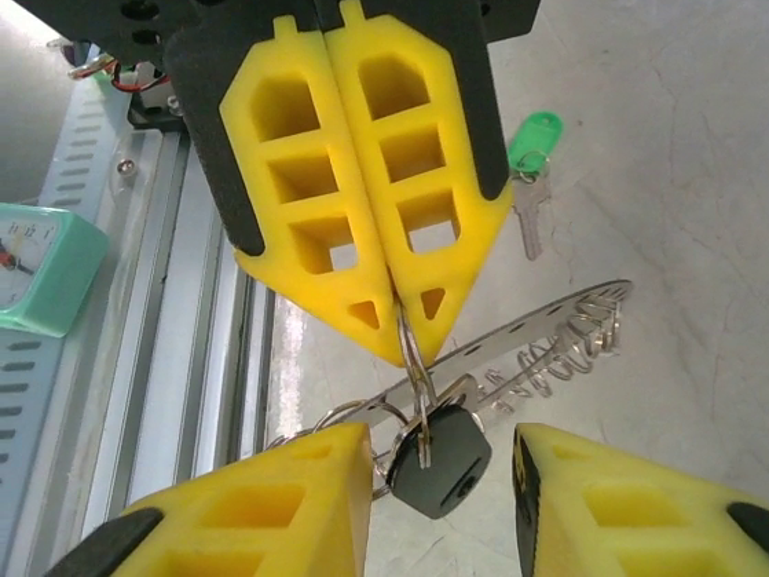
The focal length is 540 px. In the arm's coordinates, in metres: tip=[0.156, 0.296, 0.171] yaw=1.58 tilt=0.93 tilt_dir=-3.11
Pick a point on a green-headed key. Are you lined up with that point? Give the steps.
Green-headed key: pixel (534, 148)
Going straight down, the gripper lands at: (451, 497)
Gap right in the picture ≈ 0.051 m
Gap up in the picture ≈ 0.180 m
Picture right, in the arm's axes = (cos(yaw), sin(yaw)) = (cos(1.58), sin(1.58)) = (-0.009, 1.000)
Picture up, in the arm's axes = (-sin(yaw), cos(yaw)) = (-1.000, -0.009)
Move = gap right × picture right + gap up × picture up = 0.051 × (-0.009, 1.000) + 0.180 × (-1.000, -0.009) = (-0.180, 0.049) m
Target = tip + move = (0.156, 0.296) + (-0.180, 0.049) = (-0.024, 0.345) m
Length of the move = √((-0.180)² + 0.049²) = 0.187 m
Lined up (within 0.02 m)? 0.187 ≥ 0.02, so no
